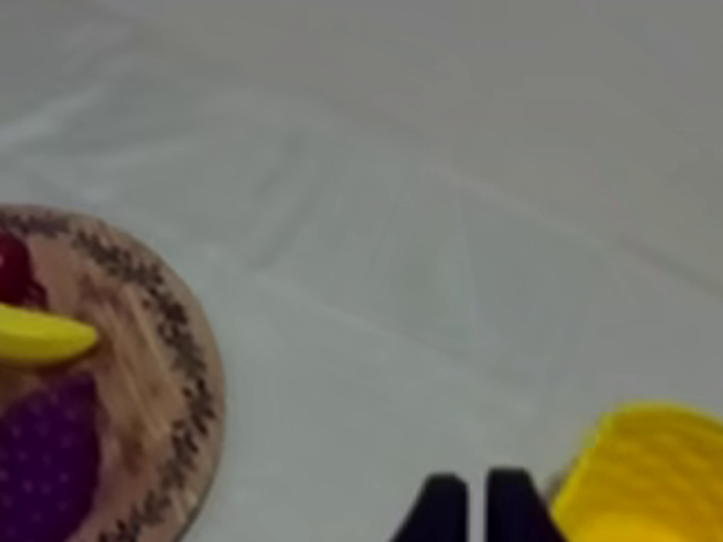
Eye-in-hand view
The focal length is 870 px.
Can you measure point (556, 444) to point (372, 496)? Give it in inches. My estimate is 5.0 in.
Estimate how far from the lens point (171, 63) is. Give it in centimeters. That's 70.7 cm.
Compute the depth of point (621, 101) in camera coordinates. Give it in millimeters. The depth is 593 mm.
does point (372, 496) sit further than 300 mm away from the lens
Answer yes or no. Yes
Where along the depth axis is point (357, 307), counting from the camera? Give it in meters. Point (357, 307) sits about 0.580 m away.
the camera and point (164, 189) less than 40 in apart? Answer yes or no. Yes
